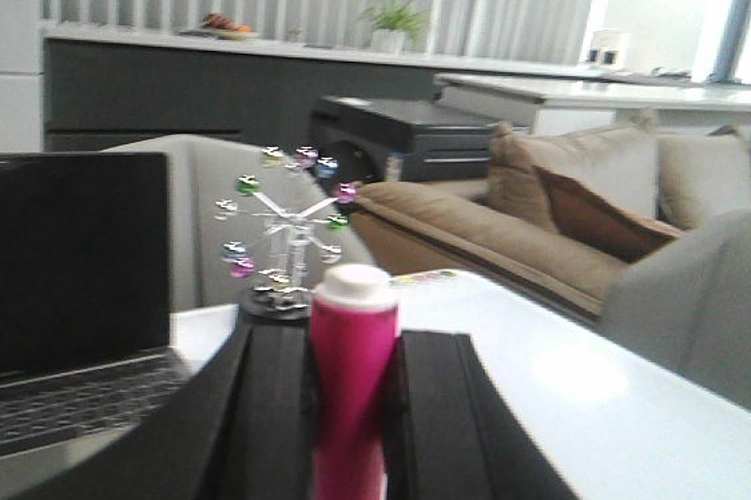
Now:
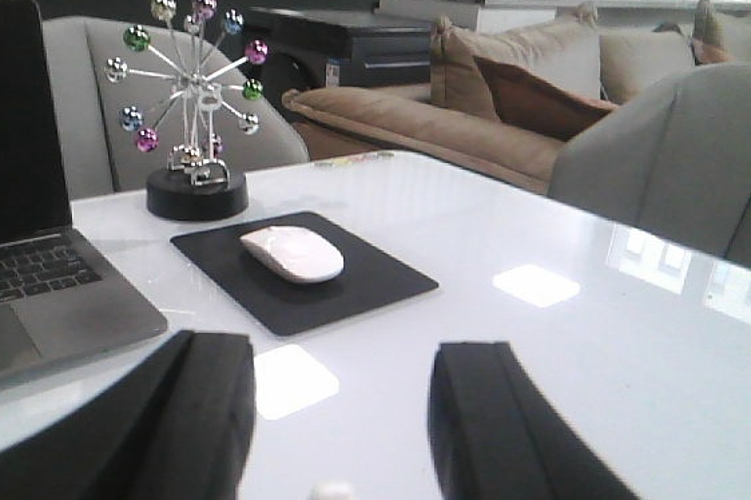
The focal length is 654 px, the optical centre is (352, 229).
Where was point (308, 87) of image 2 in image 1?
[370, 178]
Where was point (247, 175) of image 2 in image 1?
hidden
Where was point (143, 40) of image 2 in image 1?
[251, 187]
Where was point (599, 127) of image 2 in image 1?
[653, 259]
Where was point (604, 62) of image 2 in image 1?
[661, 166]
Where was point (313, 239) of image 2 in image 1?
hidden
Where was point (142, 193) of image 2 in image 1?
[230, 309]
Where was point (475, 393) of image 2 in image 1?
on the gripper
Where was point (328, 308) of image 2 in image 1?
hidden
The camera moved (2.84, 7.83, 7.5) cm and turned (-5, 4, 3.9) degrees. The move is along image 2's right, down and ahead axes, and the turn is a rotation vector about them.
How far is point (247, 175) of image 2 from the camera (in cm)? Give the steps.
Match in image 1: hidden, so can't triangulate
Estimated depth ≈ 80.5 cm
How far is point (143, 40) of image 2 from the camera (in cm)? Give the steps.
Match in image 1: (251, 187)
Lens distortion: small
Corrected for the turn = (251, 187) rotated by (5, -4, -3.9) degrees = (198, 137)
Parallax in y = 137 − 40 = 97 px
Pixels from centre = 137 − 229 = -92 px
Depth = (focal length × move down − pixels from centre × move ahead) ÷ parallax = (654 × 7.83 − (-92) × 7.5) ÷ 97 = (5120.82 − (-690)) ÷ 97 = 5810.82 ÷ 97 = 59.9 cm
